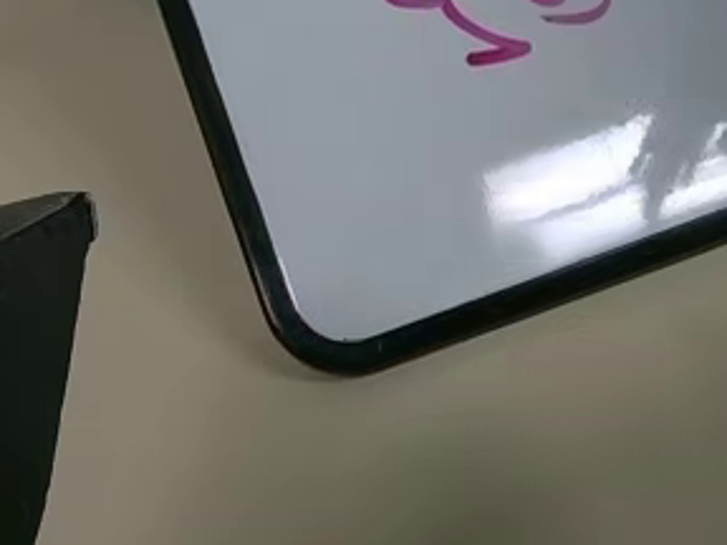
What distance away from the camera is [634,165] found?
6.55 inches

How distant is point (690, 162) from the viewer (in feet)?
0.55

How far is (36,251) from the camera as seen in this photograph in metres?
0.09

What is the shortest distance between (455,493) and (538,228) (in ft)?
0.14

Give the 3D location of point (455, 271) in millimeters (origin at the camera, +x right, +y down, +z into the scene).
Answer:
(15, 0, 161)

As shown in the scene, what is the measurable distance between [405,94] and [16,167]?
9.8 cm

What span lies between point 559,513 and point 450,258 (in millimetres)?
42

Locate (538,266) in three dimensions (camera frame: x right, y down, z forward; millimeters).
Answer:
(28, -1, 162)

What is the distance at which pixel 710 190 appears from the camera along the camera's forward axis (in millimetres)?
166

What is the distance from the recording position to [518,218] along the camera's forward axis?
163 mm

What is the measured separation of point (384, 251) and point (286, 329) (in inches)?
0.79

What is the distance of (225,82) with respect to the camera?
166 mm

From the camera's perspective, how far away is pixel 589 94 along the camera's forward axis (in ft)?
0.55

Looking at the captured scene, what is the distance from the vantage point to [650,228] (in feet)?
0.54

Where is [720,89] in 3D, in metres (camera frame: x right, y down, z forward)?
(0.062, -0.032, 0.170)

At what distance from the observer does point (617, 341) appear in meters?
0.16

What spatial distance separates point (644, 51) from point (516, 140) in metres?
0.03

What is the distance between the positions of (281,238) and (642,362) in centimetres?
6.0
